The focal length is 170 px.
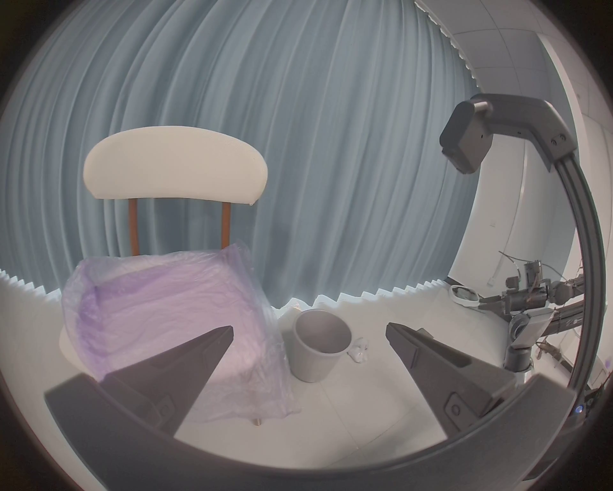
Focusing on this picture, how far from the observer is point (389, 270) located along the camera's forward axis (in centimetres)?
119.2

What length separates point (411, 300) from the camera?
51.34 inches

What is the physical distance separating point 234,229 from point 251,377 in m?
0.626

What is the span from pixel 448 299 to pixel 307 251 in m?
1.698

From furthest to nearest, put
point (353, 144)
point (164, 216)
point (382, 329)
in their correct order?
point (382, 329), point (353, 144), point (164, 216)

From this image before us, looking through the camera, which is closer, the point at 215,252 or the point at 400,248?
the point at 215,252

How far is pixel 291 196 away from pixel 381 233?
2.077 feet

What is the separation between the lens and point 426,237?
1.233 metres

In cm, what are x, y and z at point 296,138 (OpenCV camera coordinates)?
(-4.1, -46.9, 64.2)

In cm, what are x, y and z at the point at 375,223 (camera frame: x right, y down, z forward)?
(42.5, -13.6, 95.7)

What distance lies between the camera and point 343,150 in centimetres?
72.5

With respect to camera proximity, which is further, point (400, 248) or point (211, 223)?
point (400, 248)

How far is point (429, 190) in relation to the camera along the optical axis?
1038 millimetres

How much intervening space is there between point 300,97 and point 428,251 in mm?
1547

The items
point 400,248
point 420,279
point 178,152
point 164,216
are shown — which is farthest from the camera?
point 420,279

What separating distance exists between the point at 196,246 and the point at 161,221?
184 millimetres

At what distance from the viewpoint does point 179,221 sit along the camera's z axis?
0.582m

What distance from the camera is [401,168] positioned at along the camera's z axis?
0.865 meters

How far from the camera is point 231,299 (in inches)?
12.05

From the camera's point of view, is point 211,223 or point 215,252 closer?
point 215,252

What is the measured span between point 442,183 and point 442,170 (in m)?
0.107

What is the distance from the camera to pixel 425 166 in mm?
936

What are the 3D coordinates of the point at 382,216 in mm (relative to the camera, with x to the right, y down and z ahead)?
(472, -183, 954)
